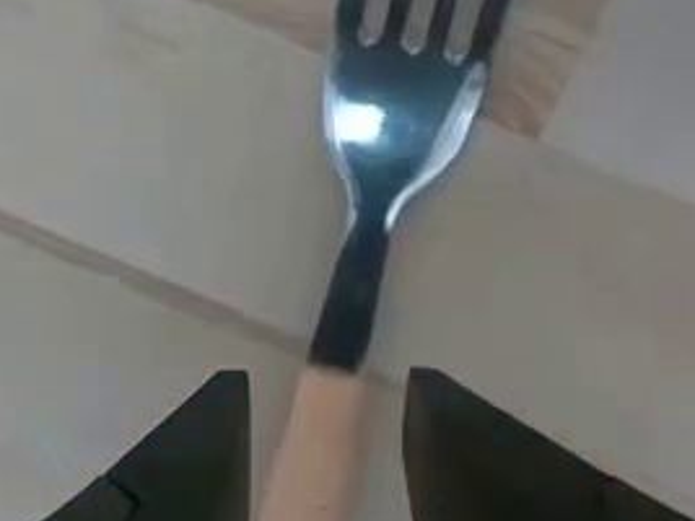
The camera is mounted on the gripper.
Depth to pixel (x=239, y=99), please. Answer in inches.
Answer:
5.1 in
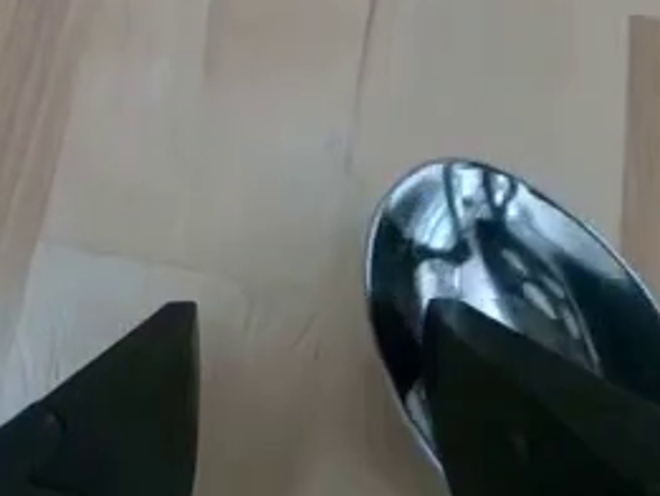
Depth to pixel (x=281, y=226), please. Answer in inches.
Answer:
4.9 in
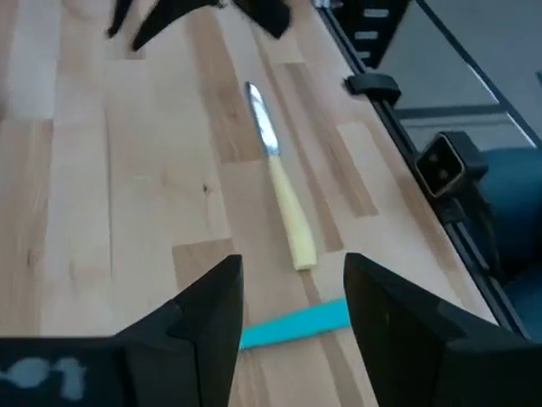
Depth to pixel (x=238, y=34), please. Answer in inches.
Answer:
17.4 in
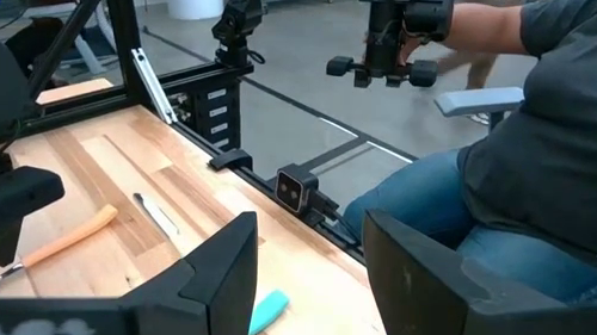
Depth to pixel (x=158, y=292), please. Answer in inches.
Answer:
2.4 in
